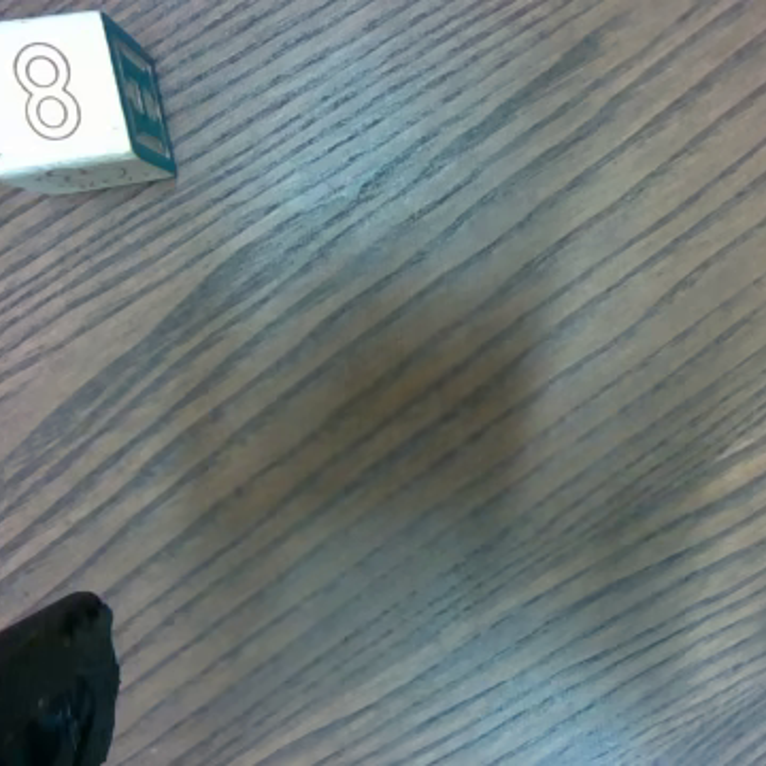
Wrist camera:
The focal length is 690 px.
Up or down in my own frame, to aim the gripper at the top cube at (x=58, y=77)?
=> up
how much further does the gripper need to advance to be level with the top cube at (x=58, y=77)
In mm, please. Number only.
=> 81
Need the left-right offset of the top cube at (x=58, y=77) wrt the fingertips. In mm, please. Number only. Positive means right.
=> -86
